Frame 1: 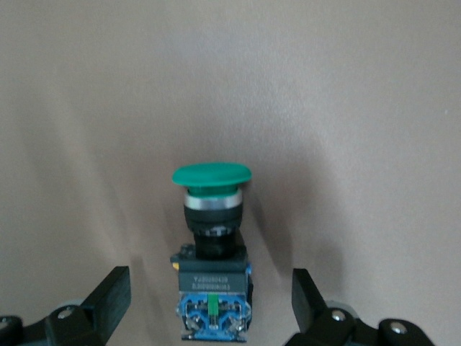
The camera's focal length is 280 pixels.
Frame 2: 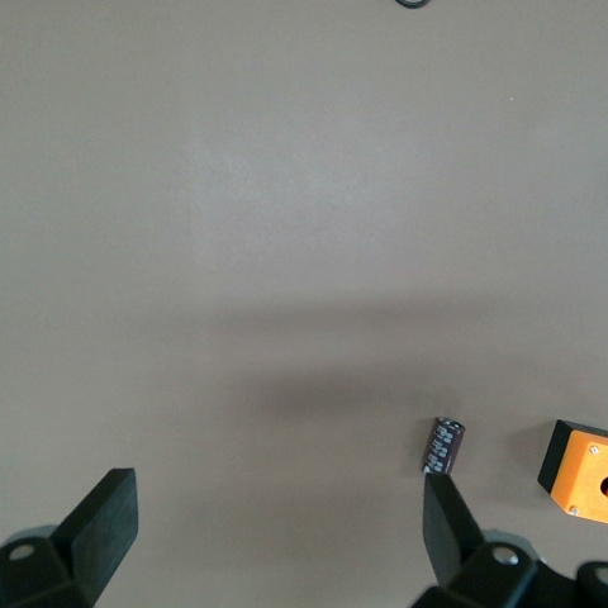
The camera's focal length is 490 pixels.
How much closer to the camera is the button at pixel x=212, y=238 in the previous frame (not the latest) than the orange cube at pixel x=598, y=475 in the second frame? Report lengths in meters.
0.349
